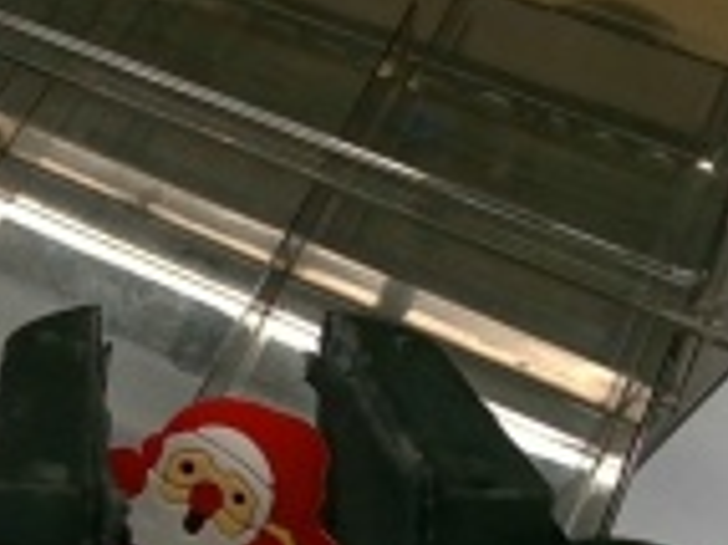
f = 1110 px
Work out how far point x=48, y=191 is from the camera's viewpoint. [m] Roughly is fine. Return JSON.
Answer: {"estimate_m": 0.24}
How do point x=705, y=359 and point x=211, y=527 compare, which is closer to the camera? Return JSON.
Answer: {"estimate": "point x=211, y=527"}
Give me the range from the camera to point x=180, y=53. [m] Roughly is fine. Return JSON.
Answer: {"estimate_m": 0.24}
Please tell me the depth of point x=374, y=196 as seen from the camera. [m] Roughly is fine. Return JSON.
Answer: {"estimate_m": 0.21}
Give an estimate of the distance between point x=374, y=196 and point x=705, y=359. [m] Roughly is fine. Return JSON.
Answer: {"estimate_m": 0.06}
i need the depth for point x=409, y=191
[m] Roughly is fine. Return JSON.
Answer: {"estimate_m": 0.21}
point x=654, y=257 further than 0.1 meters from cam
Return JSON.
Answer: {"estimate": true}
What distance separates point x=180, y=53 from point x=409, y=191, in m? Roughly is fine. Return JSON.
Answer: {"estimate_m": 0.06}
